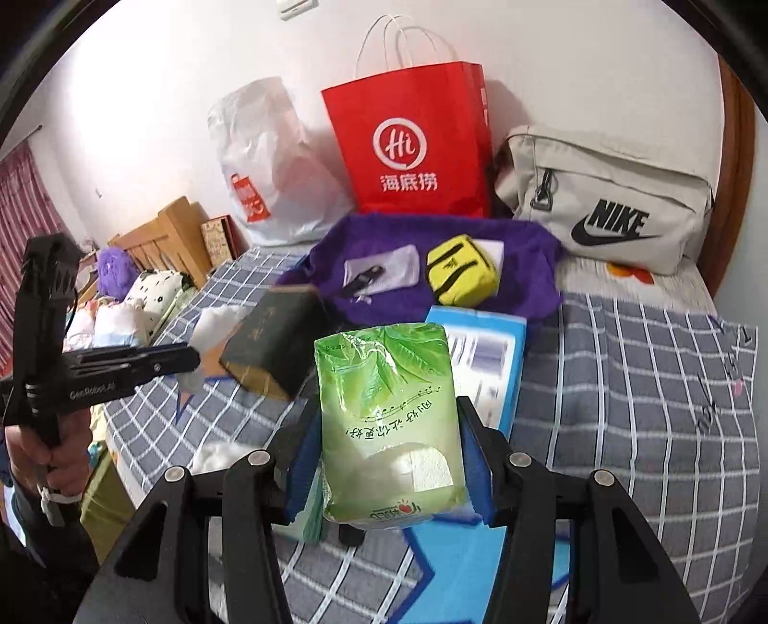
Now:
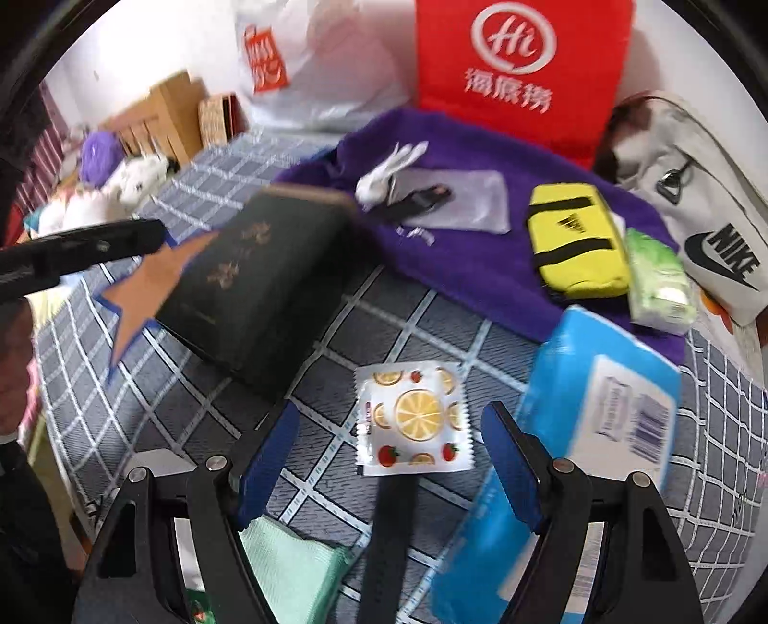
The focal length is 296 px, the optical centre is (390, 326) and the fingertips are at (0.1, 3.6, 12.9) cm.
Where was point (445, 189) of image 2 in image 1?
[378, 267]
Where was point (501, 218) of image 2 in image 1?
[413, 275]
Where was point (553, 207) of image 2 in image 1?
[441, 259]
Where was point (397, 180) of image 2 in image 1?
[348, 269]
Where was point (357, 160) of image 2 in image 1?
[323, 260]
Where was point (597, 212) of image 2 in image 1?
[467, 249]
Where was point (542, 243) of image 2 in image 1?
[436, 284]
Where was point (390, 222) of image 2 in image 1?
[345, 296]
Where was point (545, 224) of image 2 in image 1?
[437, 272]
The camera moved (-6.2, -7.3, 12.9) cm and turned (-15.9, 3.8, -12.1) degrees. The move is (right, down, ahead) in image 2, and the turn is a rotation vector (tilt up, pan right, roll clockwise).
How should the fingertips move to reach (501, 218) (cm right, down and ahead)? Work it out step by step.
Match in image 1: (413, 275)
Lens distortion: too large to triangulate
Estimated depth ≈ 22.2 cm
Right of the camera ≈ 9.3 cm
Down from the camera ≈ -9.0 cm
Offset = (right, down, depth) - fingertips = (9.3, -9.0, 22.2) - (0.1, 3.6, 12.9) = (9.2, -12.6, 9.3) cm
Between the fingers? no
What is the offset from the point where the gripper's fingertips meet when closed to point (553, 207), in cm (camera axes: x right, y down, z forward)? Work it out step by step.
Match in image 1: (441, 259)
Lens distortion: too large to triangulate
Estimated depth ≈ 19.3 cm
Right of the camera ≈ 12.8 cm
Down from the camera ≈ -9.4 cm
Offset = (right, down, depth) - fingertips = (12.8, -9.4, 19.3) - (0.1, 3.6, 12.9) = (12.7, -13.0, 6.4) cm
Between the fingers? no
